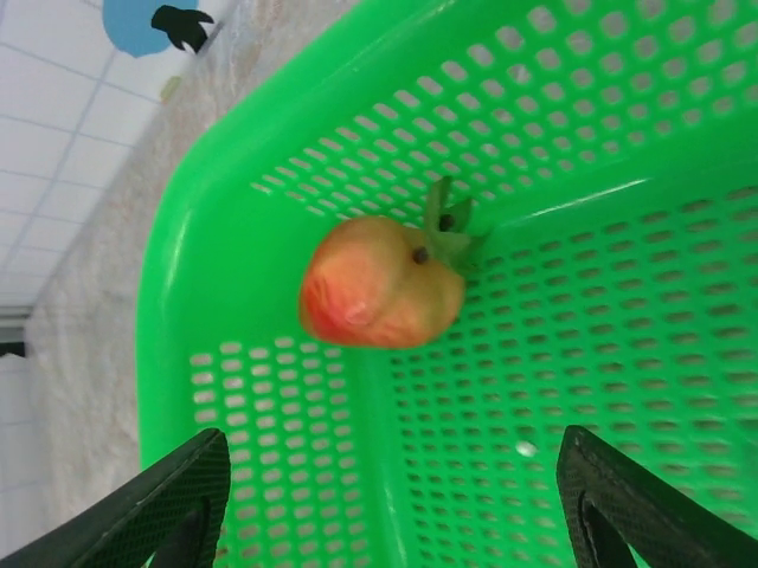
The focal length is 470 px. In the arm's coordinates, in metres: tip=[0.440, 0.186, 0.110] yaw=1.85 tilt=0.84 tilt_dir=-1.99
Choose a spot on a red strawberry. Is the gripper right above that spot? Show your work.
Red strawberry: pixel (379, 284)
Spot straight below the gripper: (564, 390)
Gap right in the picture ≈ -0.039 m
Gap up in the picture ≈ 0.037 m
Picture right, in the arm's axes = (cos(yaw), sin(yaw)) = (cos(1.85), sin(1.85)) = (-0.276, 0.961)
Picture up, in the arm's axes = (-sin(yaw), cos(yaw)) = (-0.961, -0.276)
Move = gap right × picture right + gap up × picture up = -0.039 × (-0.276, 0.961) + 0.037 × (-0.961, -0.276) = (-0.025, -0.048) m
Target = tip + move = (0.440, 0.186) + (-0.025, -0.048) = (0.415, 0.138) m
Distance to move = √((-0.025)² + (-0.048)²) = 0.054 m
Lined up (within 0.02 m)? 0.054 ≥ 0.02, so no
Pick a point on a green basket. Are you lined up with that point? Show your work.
Green basket: pixel (237, 178)
Spot straight below the gripper: (564, 390)
Gap right in the picture ≈ -0.076 m
Gap up in the picture ≈ 0.074 m
Picture right, in the arm's axes = (cos(yaw), sin(yaw)) = (cos(1.85), sin(1.85)) = (-0.276, 0.961)
Picture up, in the arm's axes = (-sin(yaw), cos(yaw)) = (-0.961, -0.276)
Move = gap right × picture right + gap up × picture up = -0.076 × (-0.276, 0.961) + 0.074 × (-0.961, -0.276) = (-0.050, -0.093) m
Target = tip + move = (0.440, 0.186) + (-0.050, -0.093) = (0.390, 0.093) m
Distance to move = √((-0.050)² + (-0.093)²) = 0.106 m
Lined up (within 0.02 m)? 0.106 ≥ 0.02, so no
